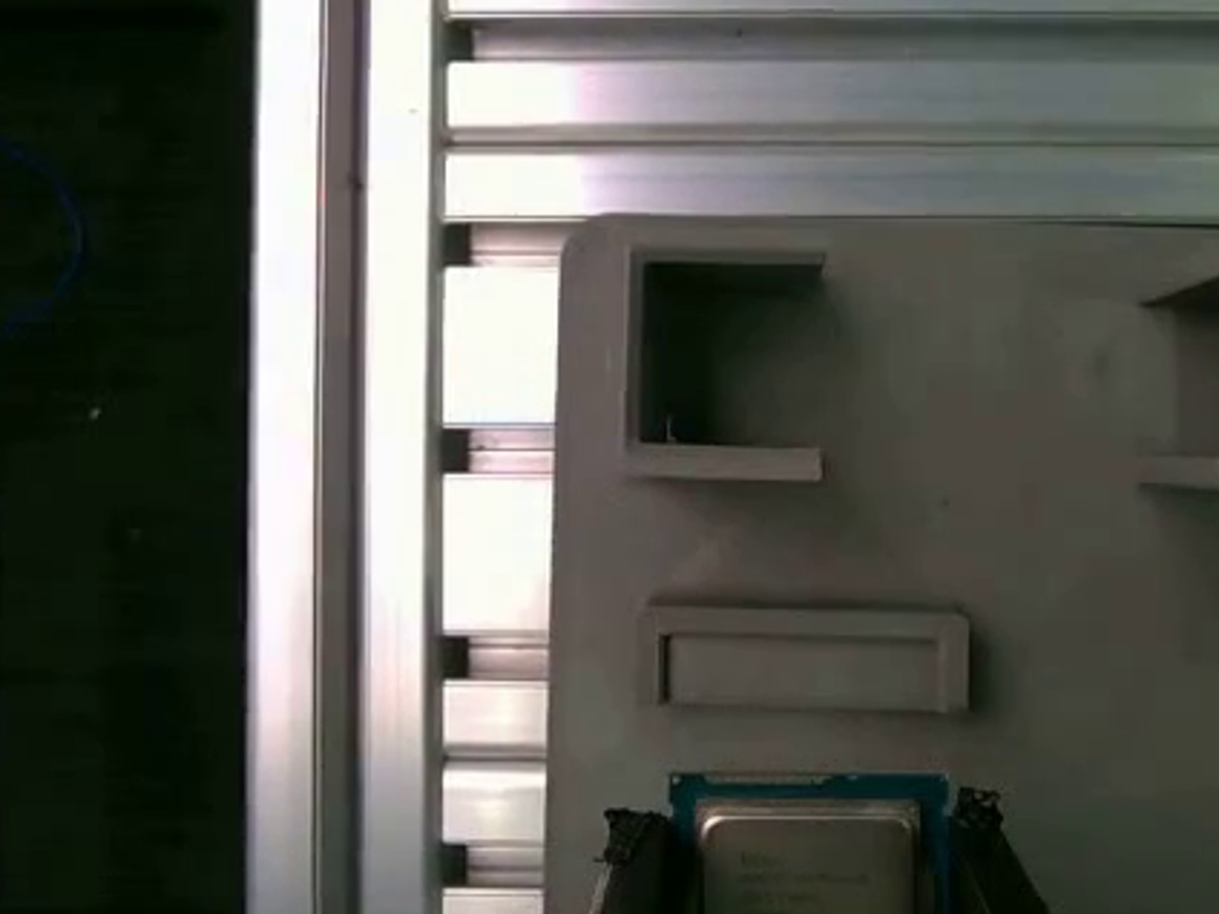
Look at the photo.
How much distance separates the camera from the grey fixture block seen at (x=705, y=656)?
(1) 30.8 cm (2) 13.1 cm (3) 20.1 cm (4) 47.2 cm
3
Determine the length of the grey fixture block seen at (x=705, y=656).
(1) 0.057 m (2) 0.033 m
1
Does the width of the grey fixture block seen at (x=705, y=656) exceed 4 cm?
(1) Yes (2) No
2
